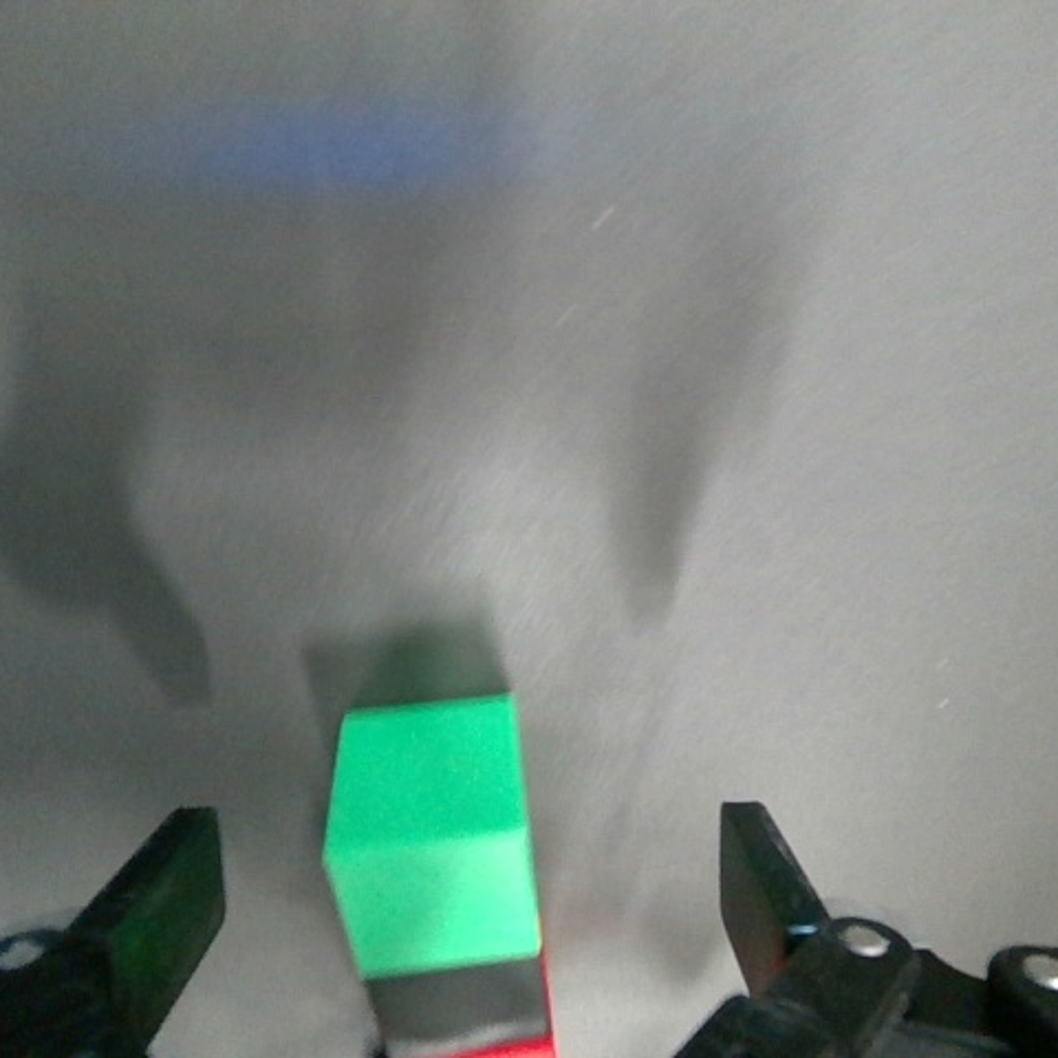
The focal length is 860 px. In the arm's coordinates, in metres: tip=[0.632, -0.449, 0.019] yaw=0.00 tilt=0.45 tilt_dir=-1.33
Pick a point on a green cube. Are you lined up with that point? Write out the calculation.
Green cube: pixel (428, 865)
Where the gripper would land: (473, 861)
Error right in the picture ~ -0.008 m
Error up in the picture ~ 0.012 m
Picture right, in the arm's axes = (cos(yaw), sin(yaw)) = (cos(0.00), sin(0.00)) = (1.000, 0.000)
Picture up, in the arm's axes = (-sin(yaw), cos(yaw)) = (0.000, 1.000)
Move = error right * picture right + error up * picture up = -0.008 * (1.000, 0.000) + 0.012 * (0.000, 1.000) = (-0.008, 0.012) m
New position = tip + move = (0.632, -0.449) + (-0.008, 0.012) = (0.624, -0.437) m
Distance to move = sqrt((-0.008)**2 + 0.012**2) = 0.014 m
Lined up (within 0.02 m)? 0.014 < 0.02, so yes
